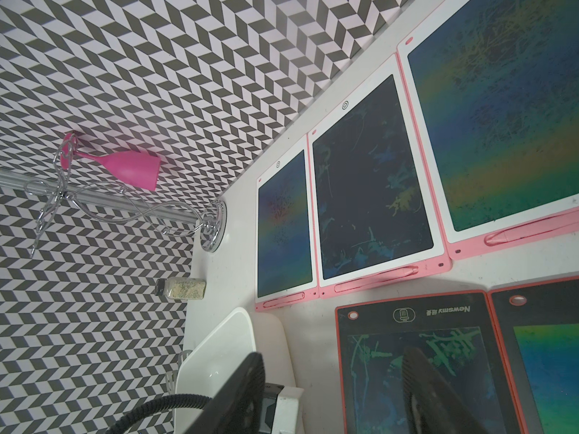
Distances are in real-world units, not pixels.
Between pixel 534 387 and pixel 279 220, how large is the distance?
37.2 centimetres

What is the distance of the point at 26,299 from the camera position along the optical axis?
655 mm

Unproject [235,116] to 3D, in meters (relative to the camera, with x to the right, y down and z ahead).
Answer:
(-0.105, -0.187, 0.503)

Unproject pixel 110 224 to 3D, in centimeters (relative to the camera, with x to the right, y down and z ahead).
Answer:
(-54.7, 2.3, 80.1)

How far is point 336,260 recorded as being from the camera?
326mm

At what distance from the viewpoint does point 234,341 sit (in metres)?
0.443

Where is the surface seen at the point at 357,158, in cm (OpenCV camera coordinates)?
(9.7, -7.5, 33.4)

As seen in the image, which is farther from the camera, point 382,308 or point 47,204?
point 47,204

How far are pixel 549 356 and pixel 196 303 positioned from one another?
0.739 metres

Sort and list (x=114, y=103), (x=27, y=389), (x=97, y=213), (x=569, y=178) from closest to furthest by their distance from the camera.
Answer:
1. (x=569, y=178)
2. (x=114, y=103)
3. (x=27, y=389)
4. (x=97, y=213)

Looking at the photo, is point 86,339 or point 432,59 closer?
point 432,59

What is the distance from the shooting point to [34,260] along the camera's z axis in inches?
26.81

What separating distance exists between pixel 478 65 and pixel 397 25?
145 mm

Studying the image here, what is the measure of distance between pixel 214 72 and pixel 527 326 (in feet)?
1.631

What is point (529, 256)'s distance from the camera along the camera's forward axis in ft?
0.578

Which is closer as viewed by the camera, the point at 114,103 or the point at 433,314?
the point at 433,314

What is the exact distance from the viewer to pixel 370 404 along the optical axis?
24.0cm

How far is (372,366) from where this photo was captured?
0.250 meters

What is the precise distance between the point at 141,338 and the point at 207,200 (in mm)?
444

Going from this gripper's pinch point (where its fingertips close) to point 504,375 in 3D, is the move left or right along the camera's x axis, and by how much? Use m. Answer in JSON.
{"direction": "right", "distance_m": 0.158}

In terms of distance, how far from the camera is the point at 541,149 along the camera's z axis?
0.179 metres

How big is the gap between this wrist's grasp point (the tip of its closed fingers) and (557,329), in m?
0.192

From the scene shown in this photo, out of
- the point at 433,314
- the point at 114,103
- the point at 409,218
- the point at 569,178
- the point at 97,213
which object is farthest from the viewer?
the point at 97,213

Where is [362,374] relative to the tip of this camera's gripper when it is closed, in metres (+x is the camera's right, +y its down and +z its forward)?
(0.072, 0.108, 0.163)

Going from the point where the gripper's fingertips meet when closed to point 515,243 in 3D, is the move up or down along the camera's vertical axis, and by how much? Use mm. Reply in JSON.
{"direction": "up", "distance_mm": 33}

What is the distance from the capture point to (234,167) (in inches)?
25.53

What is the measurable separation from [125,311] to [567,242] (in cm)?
95.9
